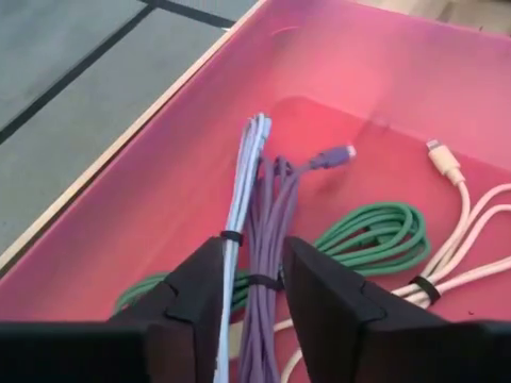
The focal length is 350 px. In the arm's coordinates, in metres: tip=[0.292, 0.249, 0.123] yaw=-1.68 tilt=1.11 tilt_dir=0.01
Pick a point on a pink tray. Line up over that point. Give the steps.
Pink tray: pixel (376, 79)
Spot straight below the gripper: (277, 326)
Gap right in the picture ≈ 0.073 m
Gap up in the picture ≈ 0.121 m
Picture right, in the arm's axes = (cos(yaw), sin(yaw)) = (cos(-1.68), sin(-1.68)) = (-0.109, -0.994)
Picture up, in the arm's axes = (-sin(yaw), cos(yaw)) = (0.994, -0.109)
Move = gap right × picture right + gap up × picture up = 0.073 × (-0.109, -0.994) + 0.121 × (0.994, -0.109) = (0.112, -0.086) m
Goal = tip + move = (0.292, 0.249) + (0.112, -0.086) = (0.404, 0.163) m
Length of the move = √(0.112² + (-0.086)²) = 0.141 m
Lined up to begin with (within 0.02 m)? 0.141 ≥ 0.02, so no
